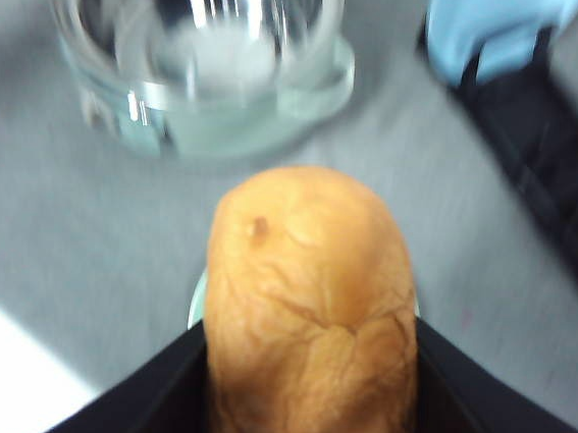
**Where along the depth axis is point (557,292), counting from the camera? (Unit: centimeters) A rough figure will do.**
44 cm

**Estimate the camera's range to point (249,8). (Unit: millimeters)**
482 mm

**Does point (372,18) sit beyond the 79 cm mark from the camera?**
no

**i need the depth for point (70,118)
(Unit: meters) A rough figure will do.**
0.49 m

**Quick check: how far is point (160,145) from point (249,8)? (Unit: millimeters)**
190 mm

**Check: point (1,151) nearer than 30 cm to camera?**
no

